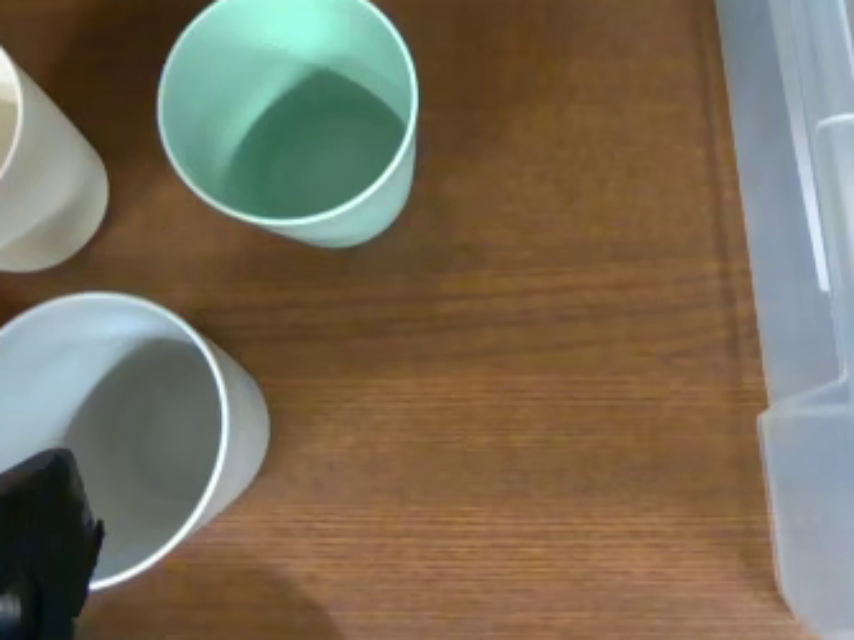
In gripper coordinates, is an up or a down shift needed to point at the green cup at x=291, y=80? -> It's down.
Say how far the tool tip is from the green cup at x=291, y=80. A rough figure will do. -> Something like 24 centimetres.
